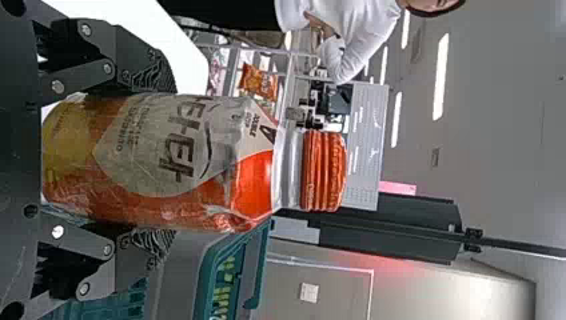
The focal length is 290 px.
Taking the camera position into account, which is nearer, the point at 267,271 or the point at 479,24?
the point at 267,271

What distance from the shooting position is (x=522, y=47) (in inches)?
102.85

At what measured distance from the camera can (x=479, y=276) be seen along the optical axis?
6.719ft

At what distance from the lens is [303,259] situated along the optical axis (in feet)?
7.235

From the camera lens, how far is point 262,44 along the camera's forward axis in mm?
2069

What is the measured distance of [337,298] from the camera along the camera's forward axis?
2149 millimetres

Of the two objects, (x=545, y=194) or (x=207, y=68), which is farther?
(x=545, y=194)

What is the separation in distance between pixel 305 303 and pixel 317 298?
0.099 m

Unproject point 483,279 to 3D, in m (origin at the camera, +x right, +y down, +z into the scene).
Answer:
(1.432, 0.862, 2.041)

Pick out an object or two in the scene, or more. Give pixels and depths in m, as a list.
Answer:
- orange-labelled bottle (227, 166): 0.118 m
- basket (258, 266): 0.538 m

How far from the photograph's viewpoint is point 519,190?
7.593 feet

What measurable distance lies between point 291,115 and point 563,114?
200.7cm

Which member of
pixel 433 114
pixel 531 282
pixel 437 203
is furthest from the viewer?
pixel 433 114

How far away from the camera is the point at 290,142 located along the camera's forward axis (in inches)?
5.36

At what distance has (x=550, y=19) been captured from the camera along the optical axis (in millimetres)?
2332

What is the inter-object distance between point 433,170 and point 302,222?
8.778 feet

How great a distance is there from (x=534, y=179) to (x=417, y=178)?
241.2 centimetres

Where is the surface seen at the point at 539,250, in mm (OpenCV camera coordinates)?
(1204, 428, 1343)
